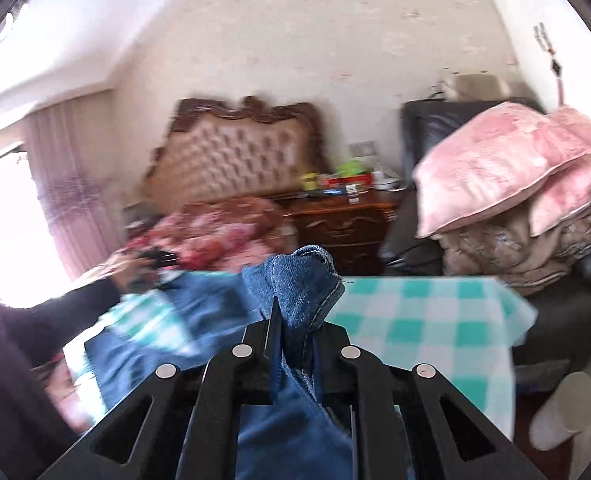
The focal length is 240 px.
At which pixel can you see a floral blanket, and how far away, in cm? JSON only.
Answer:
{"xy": [212, 235], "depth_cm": 118.1}

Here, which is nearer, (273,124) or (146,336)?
(146,336)

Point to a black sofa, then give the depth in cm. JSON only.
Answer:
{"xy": [406, 237], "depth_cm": 63.5}

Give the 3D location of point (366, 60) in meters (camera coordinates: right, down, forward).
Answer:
(0.392, -0.985, 1.034)

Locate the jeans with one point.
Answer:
[303, 282]

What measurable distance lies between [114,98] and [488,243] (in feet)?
11.767

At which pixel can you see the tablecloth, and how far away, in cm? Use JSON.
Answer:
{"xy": [418, 318], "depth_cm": 34.9}

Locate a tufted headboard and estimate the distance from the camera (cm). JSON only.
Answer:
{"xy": [232, 155], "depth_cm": 164.2}

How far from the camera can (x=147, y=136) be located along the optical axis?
2.035m

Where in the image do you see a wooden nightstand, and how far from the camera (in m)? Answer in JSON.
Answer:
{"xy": [343, 223], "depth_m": 1.093}

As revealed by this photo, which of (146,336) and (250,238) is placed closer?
(146,336)

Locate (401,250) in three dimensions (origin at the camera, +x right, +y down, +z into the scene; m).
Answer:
(0.279, 0.026, 0.599)

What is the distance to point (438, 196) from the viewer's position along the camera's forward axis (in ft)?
1.709

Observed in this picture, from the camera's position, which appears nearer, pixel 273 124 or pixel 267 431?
pixel 267 431

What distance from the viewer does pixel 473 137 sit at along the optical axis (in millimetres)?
494

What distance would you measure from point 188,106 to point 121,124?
1418mm

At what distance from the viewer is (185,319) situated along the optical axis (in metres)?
0.538

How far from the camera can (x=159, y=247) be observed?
4.520ft

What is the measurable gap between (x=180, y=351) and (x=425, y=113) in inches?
47.89

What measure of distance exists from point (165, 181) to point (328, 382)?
8.177ft

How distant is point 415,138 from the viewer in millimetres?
936

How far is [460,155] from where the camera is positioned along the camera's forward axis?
0.508m

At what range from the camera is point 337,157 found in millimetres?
1403
